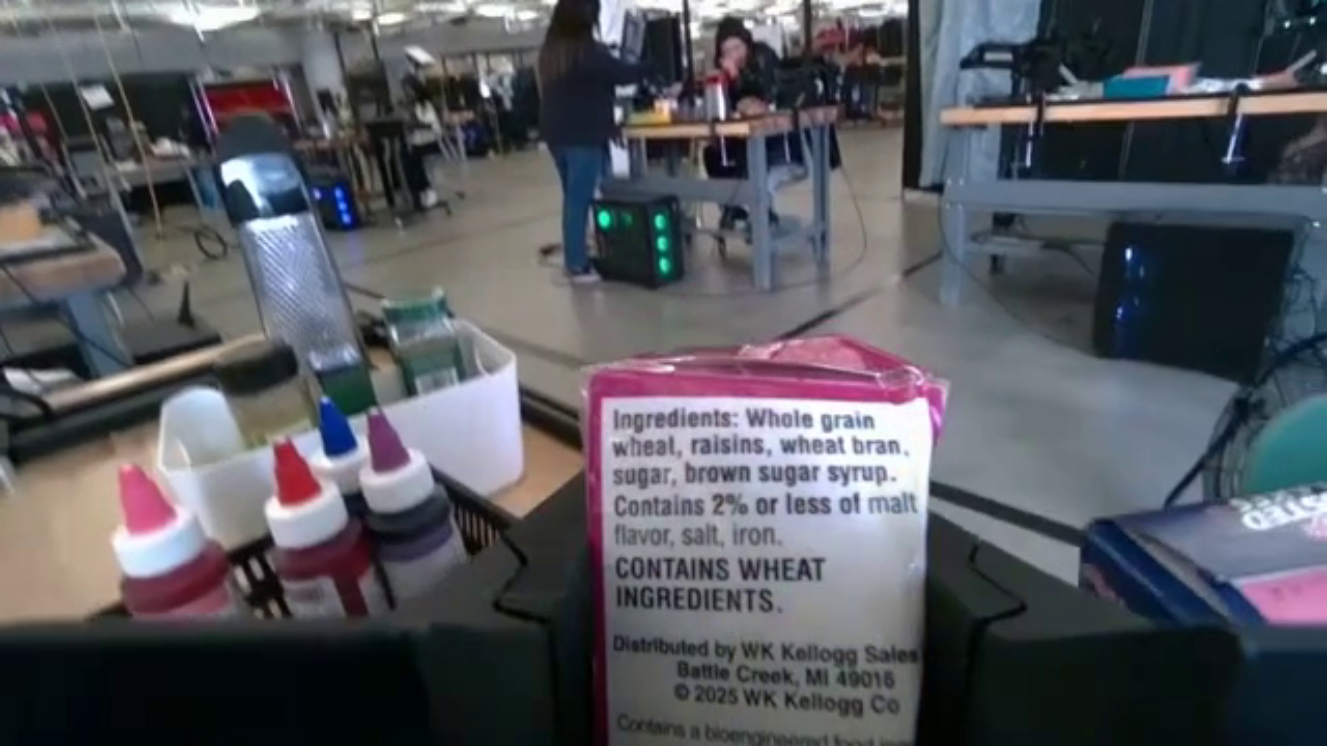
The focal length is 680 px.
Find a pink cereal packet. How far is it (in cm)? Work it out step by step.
Pixel: (757, 543)
Edges: (585, 540), (925, 540)
Size in pixels = 925 - 585 = 340 px
Real size ≈ 3.7 cm
Distance from the camera = focal length · real size / size in pixels = 680 · 3.7 / 340 = 7.4 cm
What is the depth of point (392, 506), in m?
0.273
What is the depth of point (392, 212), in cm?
539.2
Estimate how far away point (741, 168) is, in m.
3.469
